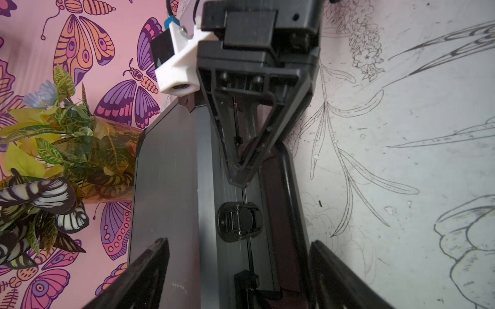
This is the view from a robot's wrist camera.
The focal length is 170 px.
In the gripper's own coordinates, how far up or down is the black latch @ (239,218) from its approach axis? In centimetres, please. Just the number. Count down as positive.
3.4
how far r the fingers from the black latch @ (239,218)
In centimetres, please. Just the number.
6.3
